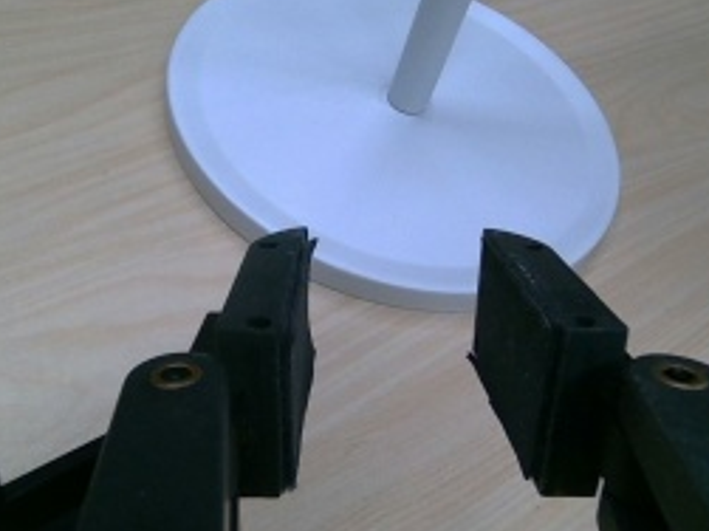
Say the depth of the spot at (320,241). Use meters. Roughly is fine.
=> 0.22 m from the camera.
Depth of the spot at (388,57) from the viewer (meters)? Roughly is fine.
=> 0.30 m from the camera.
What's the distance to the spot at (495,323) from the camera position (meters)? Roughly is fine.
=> It's about 0.10 m away.
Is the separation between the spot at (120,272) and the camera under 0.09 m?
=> Nope
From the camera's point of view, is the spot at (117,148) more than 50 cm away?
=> Nope
